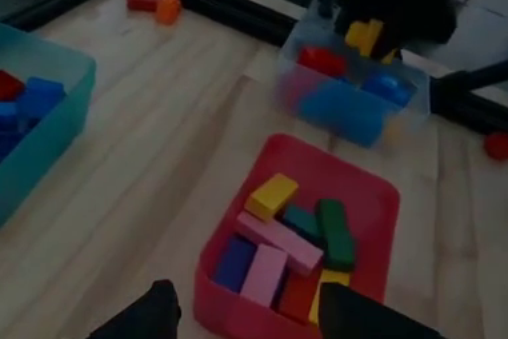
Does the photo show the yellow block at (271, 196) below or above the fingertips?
above
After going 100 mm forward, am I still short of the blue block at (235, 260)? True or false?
true
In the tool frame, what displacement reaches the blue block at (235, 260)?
right by 6 mm / down by 86 mm / forward by 220 mm
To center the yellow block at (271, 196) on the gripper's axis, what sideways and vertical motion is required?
right by 39 mm / down by 45 mm
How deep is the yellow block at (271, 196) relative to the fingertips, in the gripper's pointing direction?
264 mm
